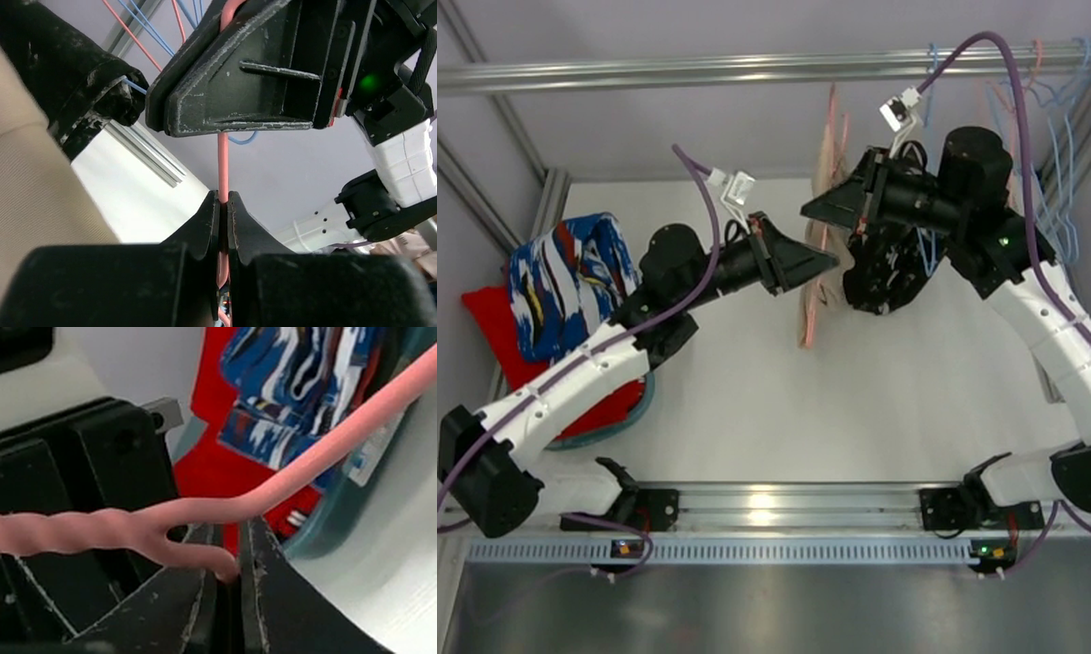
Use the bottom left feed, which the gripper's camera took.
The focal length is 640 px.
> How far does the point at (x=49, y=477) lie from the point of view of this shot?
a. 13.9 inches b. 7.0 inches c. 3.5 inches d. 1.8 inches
b.
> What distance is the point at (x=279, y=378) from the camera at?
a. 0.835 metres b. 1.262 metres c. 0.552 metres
c.
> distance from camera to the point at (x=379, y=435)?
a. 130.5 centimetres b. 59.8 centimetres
b.
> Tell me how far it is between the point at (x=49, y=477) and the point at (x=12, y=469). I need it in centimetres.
1.0 centimetres
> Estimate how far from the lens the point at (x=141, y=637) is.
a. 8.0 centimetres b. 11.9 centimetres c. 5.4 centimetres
a.
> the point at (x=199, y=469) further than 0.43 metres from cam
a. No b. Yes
b.
